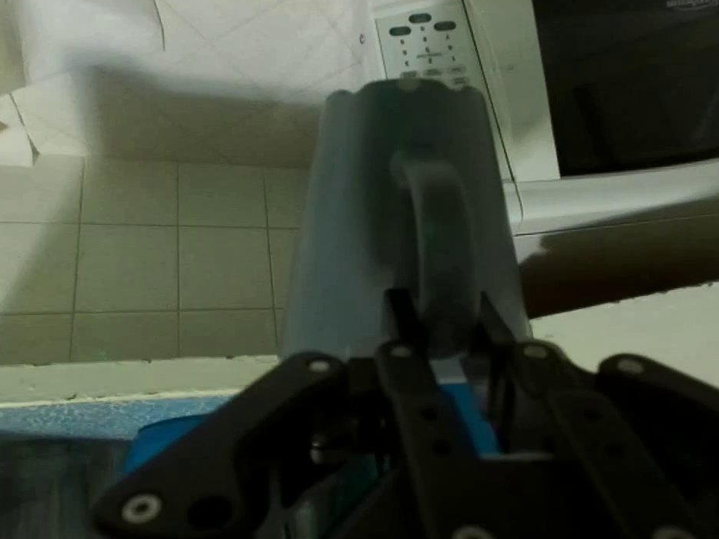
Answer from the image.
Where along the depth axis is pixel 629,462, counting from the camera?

about 8.7cm

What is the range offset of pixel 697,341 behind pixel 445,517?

about 25.2cm

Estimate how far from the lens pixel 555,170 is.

about 41.0cm

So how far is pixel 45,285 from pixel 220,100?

about 28.3cm

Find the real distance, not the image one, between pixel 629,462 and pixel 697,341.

about 27.9cm

